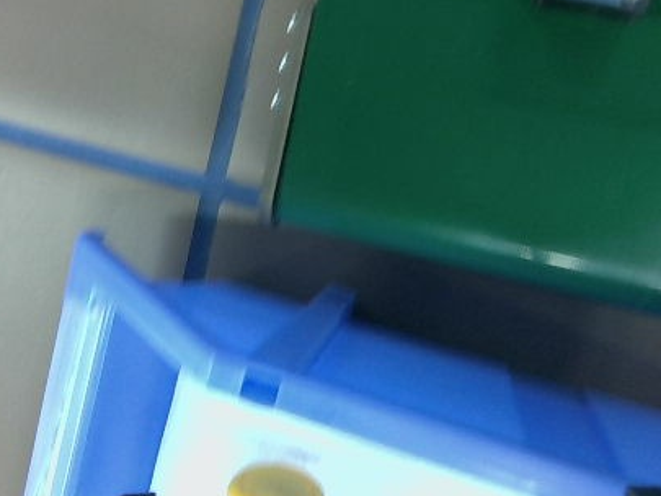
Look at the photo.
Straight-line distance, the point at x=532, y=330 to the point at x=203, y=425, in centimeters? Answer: 15.3
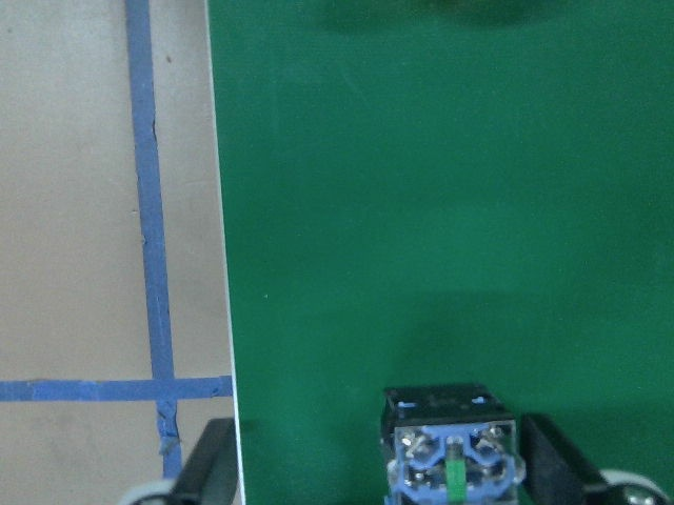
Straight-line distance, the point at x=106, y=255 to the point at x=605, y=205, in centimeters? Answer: 20.0
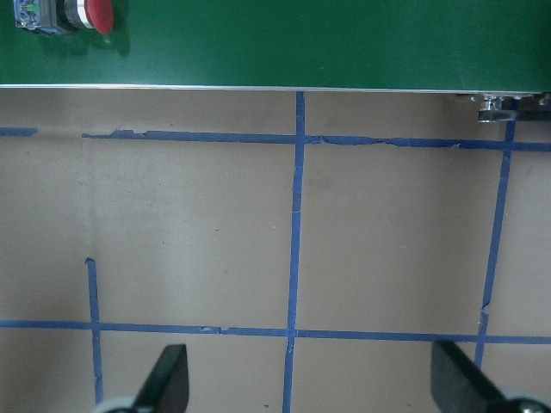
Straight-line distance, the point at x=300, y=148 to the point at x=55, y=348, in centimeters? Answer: 40.1
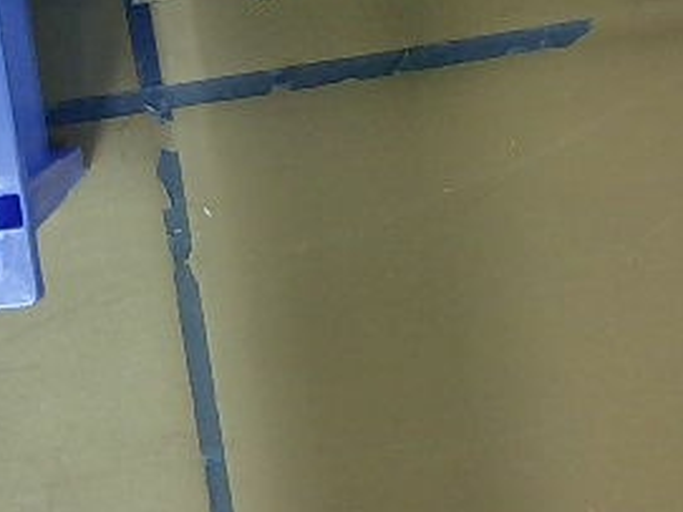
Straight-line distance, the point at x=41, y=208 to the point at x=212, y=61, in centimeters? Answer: 10.8
